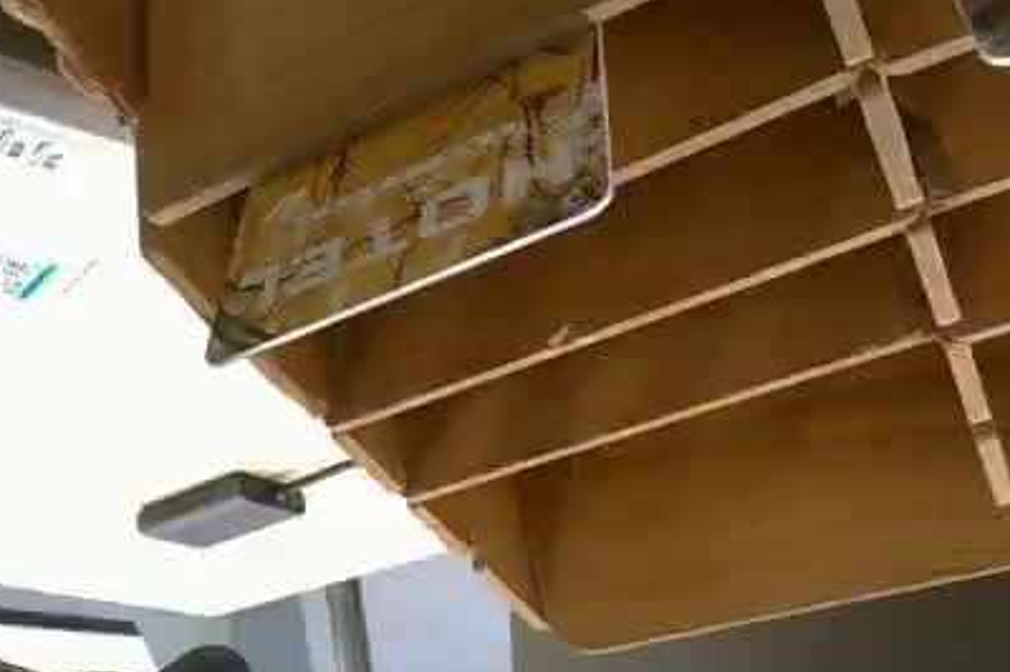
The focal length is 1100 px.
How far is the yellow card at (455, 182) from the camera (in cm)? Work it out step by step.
True span ≈ 5.4 cm
Edge pixels: (227, 283), (606, 116)
Span in pixels = sqrt((606 - 227)^2 + (283 - 116)^2) = 414 px
Distance = focal length * true span / span in pixels = 1100 * 5.4 / 414 = 14.3 cm
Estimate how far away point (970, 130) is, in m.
0.16
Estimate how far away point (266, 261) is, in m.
0.15
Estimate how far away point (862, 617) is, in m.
0.30
